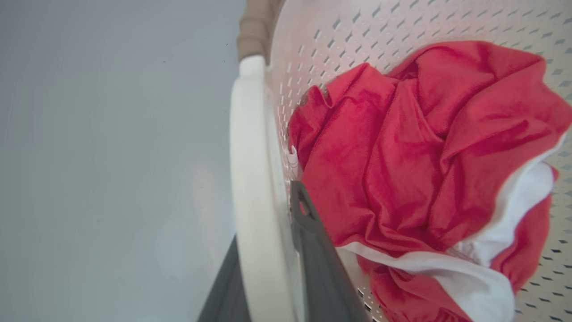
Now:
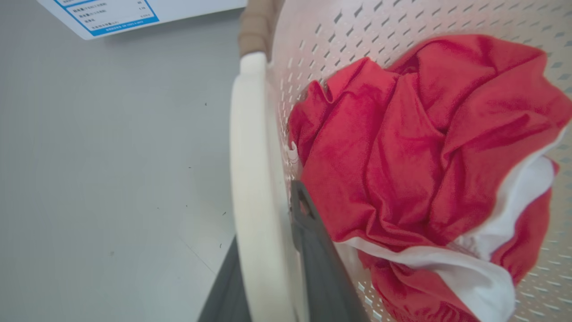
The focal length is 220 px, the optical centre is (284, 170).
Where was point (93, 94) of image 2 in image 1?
out of view
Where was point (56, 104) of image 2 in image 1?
out of view
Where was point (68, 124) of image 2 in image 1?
out of view
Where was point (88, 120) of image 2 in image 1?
out of view
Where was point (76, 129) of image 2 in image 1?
out of view
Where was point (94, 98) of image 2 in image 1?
out of view
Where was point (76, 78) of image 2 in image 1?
out of view
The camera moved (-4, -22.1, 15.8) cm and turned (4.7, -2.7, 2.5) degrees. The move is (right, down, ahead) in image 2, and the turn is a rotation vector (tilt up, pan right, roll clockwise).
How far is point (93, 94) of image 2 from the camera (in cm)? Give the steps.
In image 1: out of view, so can't triangulate
Estimated depth: about 24.7 cm
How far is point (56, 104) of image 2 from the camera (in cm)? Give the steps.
In image 1: out of view, so can't triangulate
Estimated depth: about 25.2 cm
